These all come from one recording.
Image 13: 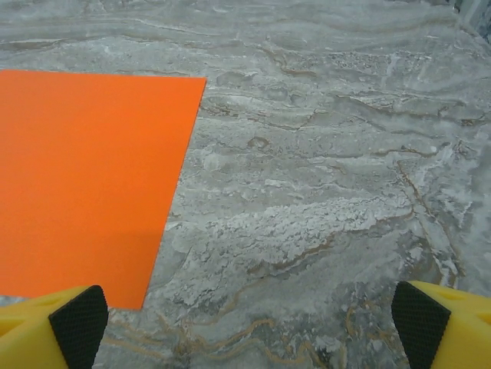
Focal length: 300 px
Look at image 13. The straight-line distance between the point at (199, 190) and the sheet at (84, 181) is 0.077 meters.
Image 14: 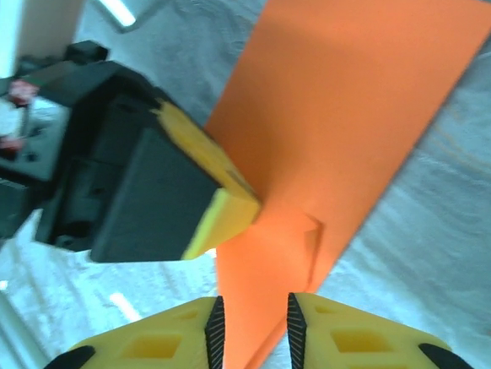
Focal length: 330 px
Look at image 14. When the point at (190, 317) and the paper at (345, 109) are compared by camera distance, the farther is the paper at (345, 109).
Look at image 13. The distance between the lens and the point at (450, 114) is 0.232 meters.
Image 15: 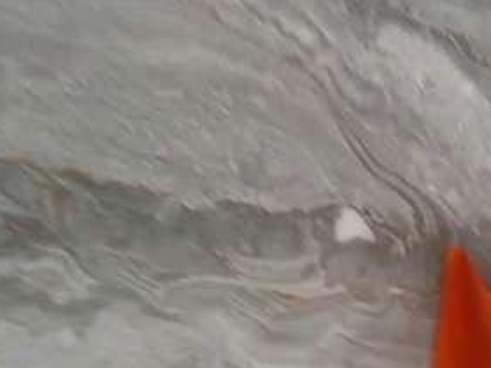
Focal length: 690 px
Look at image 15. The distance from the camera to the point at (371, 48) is 0.379 meters.
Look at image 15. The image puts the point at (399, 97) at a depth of 0.374 meters.
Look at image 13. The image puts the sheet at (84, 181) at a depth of 0.197 meters.
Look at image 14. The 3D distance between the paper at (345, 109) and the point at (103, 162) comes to 0.098 meters.
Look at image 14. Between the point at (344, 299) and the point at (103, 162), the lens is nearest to the point at (103, 162).
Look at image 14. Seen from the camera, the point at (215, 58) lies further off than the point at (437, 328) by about 0.057 meters.
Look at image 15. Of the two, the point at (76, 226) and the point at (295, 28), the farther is the point at (295, 28).
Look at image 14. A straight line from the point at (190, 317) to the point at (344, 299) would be 0.084 meters long.
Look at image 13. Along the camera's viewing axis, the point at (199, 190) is 0.193 meters out.
